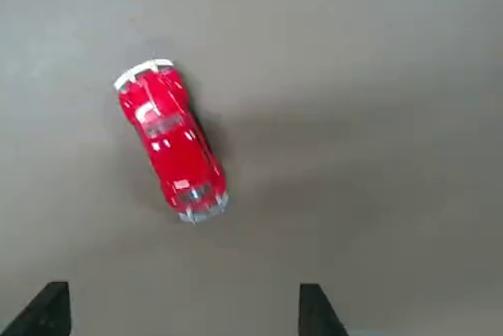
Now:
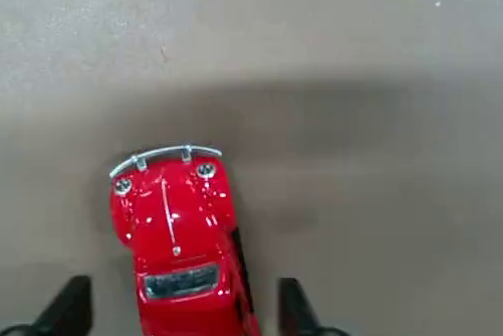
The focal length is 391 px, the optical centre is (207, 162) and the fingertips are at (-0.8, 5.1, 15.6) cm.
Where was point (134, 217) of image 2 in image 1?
[131, 107]
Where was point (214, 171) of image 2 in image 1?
[170, 72]
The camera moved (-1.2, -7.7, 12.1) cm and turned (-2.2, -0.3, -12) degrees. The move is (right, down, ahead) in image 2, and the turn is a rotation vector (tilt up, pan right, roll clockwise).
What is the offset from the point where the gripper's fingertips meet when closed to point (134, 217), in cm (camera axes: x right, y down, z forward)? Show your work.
Match in image 1: (131, 107)
Lens distortion: small
Without the rotation = (131, 107) rotated by (2.2, 0.3, 12) degrees = (147, 77)
Shift in y = 77 - 217 = -140 px
Pixels from centre = 77 - 162 = -85 px
Depth = (focal length * move down - pixels from centre * move ahead) / shift = (391 * (-7.7) - (-85) * 12.1) / (-140) = (-3010.7 - (-1028.5)) / (-140) = -1982.2 / (-140) = 14.2 cm
Right of the camera = (x - centre x) * depth / focal length = (134 - 207) * 14.2 / 391 = -2.7 cm
Down from the camera = (y - centre y) * depth / focal length = (217 - 162) * 14.2 / 391 = 2.0 cm
From the fingertips = (right, down, depth) - fingertips = (-2.7, 2.0, 14.2) - (-0.8, 5.1, 15.6) = (-1.9, -3.1, -1.4) cm
Would closing now pinch that exact spot? no
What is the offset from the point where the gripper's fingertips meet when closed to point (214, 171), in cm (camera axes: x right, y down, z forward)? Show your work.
Match in image 1: (170, 72)
Lens distortion: small
Without the rotation = (170, 72) rotated by (2.2, 0.3, 12) degrees = (193, 51)
Shift in y = 51 - 171 = -120 px
Pixels from centre = 51 - 162 = -111 px
Depth = (focal length * move down - pixels from centre * move ahead) / shift = (391 * (-7.7) - (-111) * 12.1) / (-120) = (-3010.7 - (-1343.1)) / (-120) = -1667.6 / (-120) = 13.9 cm
Right of the camera = (x - centre x) * depth / focal length = (214 - 207) * 13.9 / 391 = 0.2 cm
Down from the camera = (y - centre y) * depth / focal length = (171 - 162) * 13.9 / 391 = 0.3 cm
From the fingertips = (right, down, depth) - fingertips = (0.2, 0.3, 13.9) - (-0.8, 5.1, 15.6) = (1.0, -4.8, -1.7) cm
Would closing now pinch that exact spot? no
